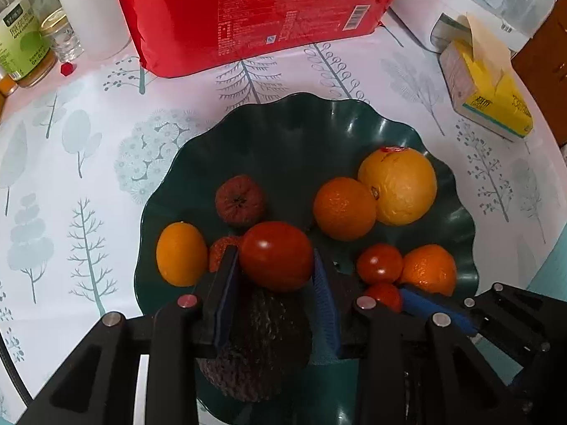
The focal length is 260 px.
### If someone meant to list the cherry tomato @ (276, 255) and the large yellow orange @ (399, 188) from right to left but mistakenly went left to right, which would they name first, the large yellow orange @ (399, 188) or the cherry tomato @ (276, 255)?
The cherry tomato.

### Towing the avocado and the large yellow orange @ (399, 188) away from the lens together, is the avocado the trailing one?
Yes.

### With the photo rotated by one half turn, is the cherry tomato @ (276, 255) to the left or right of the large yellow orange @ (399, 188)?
Right.

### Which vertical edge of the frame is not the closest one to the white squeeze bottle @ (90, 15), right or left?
Right.

